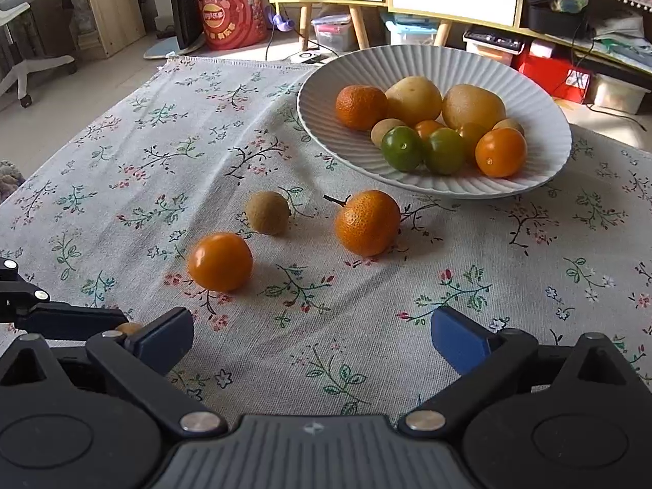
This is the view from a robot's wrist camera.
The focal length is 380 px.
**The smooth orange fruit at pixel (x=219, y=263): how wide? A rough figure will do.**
about 35mm

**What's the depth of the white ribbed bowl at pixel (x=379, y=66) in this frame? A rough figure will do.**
about 323mm

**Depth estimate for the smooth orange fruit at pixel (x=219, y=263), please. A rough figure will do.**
about 194mm

